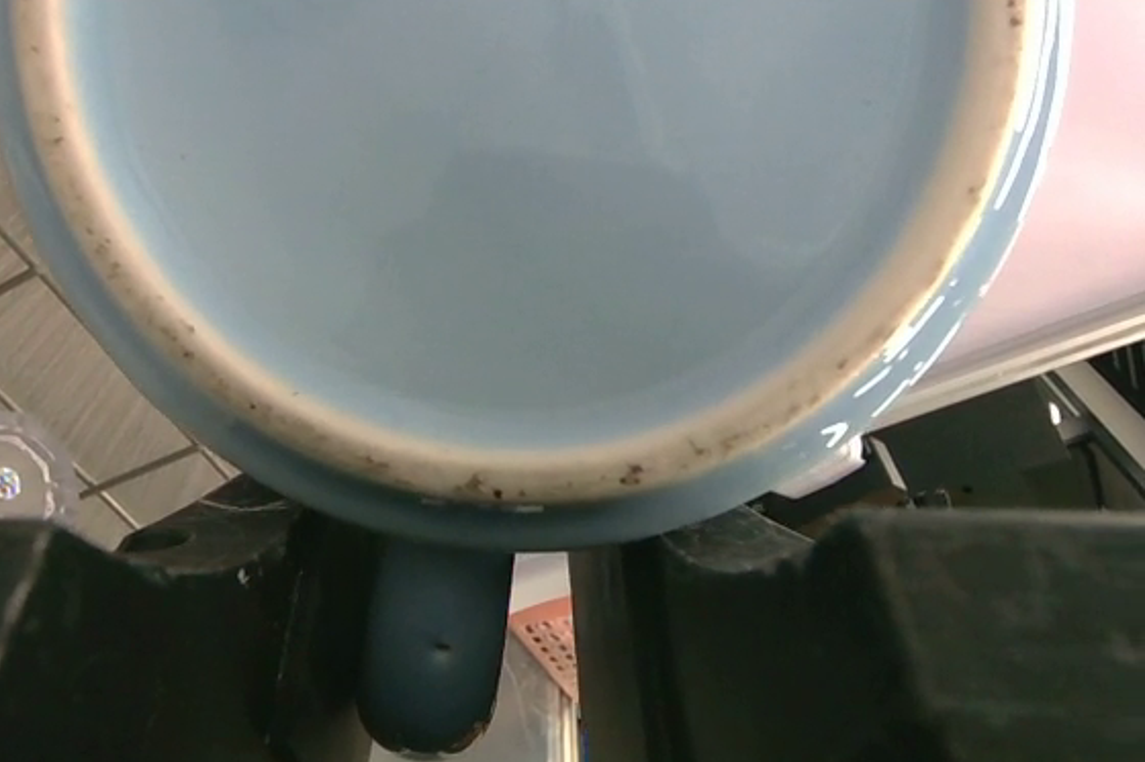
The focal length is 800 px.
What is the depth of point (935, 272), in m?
0.07
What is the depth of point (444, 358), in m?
0.07
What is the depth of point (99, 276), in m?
0.07
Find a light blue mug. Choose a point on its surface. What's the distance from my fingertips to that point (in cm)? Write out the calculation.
Where the fingertips would meet: at (480, 390), depth ≈ 14.9 cm
Light blue mug: at (524, 172), depth ≈ 7.1 cm
Forward = object depth − fingertip depth = 7.1 − 14.9 = -7.8 cm
Right of the fingertips ≈ 0.5 cm
Down from the fingertips ≈ -2.8 cm
Distance = √(forward² + right² + down²) = √((-7.8)² + 0.5² + (-2.8)²) = 8.3 cm
